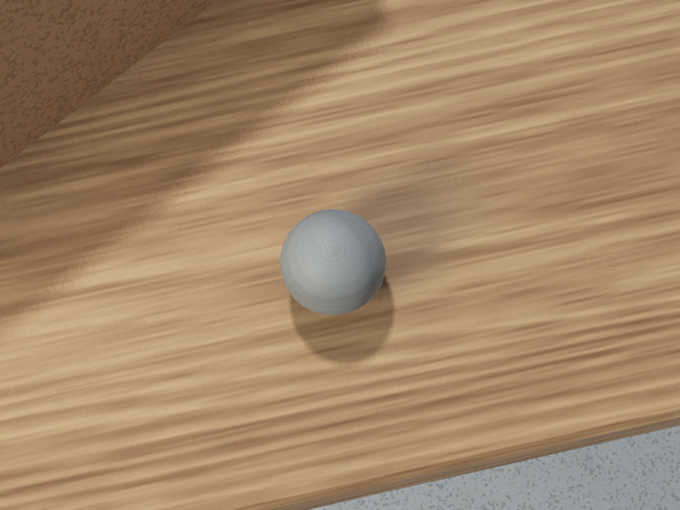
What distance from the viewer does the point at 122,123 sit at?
15.18 inches

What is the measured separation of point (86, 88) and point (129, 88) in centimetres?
1.3

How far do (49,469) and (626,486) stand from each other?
0.730 metres

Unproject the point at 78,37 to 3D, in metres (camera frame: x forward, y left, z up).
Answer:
(0.355, 0.069, 0.058)

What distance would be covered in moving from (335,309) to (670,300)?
9.4 cm

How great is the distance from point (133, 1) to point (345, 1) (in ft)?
0.221

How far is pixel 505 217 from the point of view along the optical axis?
0.377 meters

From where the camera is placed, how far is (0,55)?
1.095 feet

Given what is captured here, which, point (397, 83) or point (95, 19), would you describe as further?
point (397, 83)

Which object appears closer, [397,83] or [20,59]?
[20,59]

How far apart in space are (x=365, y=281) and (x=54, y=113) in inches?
4.10

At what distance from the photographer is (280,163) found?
382 millimetres

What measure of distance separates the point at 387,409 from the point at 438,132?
0.082 metres

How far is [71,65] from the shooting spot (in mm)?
364

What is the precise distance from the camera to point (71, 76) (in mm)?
369

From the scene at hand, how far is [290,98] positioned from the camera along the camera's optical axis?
387 millimetres

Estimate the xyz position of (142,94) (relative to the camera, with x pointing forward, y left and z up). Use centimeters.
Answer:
(38.8, 5.8, 4.7)

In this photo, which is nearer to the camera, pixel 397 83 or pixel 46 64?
pixel 46 64

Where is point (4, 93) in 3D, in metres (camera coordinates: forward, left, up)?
(0.350, 0.088, 0.042)

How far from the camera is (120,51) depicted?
37.8 centimetres

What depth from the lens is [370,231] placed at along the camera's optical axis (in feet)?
1.156
